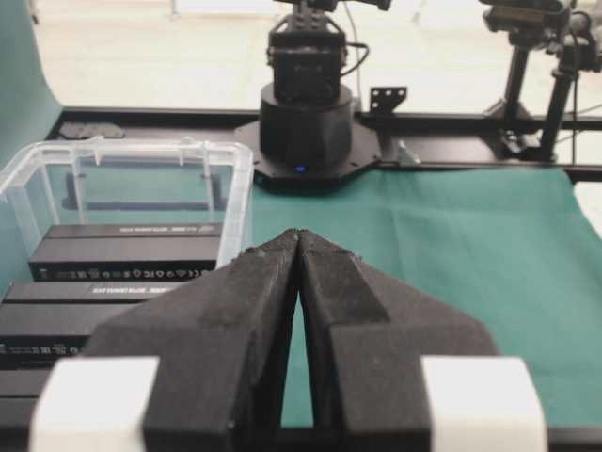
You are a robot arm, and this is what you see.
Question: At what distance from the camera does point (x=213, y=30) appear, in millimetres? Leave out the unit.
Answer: 3415

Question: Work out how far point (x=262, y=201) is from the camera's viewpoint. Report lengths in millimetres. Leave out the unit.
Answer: 727

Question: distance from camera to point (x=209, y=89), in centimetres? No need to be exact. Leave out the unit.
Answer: 263

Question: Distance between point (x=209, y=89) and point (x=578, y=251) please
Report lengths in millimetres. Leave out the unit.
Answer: 2171

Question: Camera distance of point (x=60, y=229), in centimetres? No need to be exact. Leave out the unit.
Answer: 49

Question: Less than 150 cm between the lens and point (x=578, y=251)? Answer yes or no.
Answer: yes

